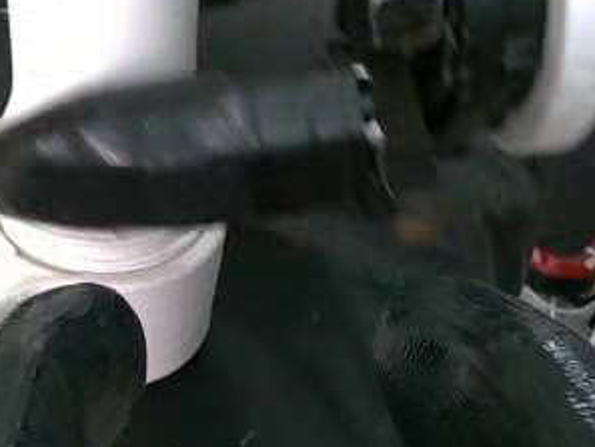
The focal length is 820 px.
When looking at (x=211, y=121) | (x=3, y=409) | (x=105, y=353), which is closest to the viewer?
(x=3, y=409)

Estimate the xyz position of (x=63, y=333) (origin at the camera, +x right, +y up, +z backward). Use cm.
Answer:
(-2.4, -1.1, -8.1)

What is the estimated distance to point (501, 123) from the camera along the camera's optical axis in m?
0.147

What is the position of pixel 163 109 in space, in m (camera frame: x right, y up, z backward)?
(-0.022, 0.019, -0.133)

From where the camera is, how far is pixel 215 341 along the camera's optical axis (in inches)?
8.30

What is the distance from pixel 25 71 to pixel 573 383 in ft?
0.384

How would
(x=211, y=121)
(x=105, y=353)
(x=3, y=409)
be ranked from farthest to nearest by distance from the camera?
(x=211, y=121) > (x=105, y=353) > (x=3, y=409)

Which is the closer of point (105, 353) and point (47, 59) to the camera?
point (105, 353)

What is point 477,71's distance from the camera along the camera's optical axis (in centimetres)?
13.7

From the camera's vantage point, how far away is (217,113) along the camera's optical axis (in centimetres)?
13.2

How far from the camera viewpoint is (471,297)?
0.289ft

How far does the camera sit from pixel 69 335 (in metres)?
0.082

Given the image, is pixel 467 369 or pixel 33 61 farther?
pixel 33 61

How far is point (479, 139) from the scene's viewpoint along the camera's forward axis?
14.9cm

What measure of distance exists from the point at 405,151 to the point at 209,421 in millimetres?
87

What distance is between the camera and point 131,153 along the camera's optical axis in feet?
0.436

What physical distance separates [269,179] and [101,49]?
0.129ft

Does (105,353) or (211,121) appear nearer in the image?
(105,353)

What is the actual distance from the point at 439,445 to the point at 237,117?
6.7 cm

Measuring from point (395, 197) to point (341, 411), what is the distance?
0.250 ft

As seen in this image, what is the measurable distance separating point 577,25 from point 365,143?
36 millimetres

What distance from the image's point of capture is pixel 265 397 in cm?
19.8

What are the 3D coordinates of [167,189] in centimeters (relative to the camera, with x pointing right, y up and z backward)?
(-2.1, 0.6, -13.5)
